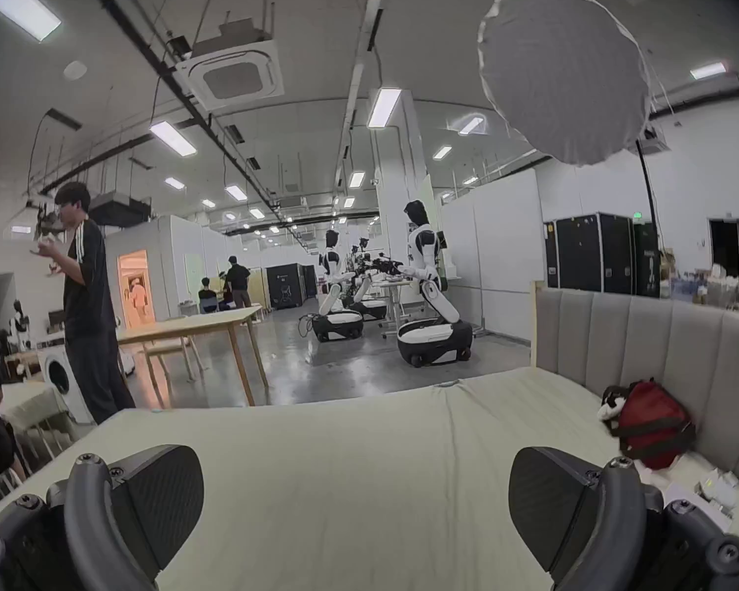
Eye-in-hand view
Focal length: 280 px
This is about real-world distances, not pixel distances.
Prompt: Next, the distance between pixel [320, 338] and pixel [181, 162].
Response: My estimate is 6.77 metres.

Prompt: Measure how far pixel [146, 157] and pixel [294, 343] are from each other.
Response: Roughly 6.92 metres.

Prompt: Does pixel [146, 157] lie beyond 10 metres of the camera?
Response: no

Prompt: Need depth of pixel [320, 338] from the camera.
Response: That's 3.78 metres.

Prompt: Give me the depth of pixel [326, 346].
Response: Close to 3.68 metres.

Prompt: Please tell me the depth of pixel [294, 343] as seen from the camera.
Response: The camera is 4.03 metres from pixel [294, 343].

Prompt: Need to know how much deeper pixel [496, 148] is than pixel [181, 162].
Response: Pixel [496, 148] is 1.28 metres farther back.

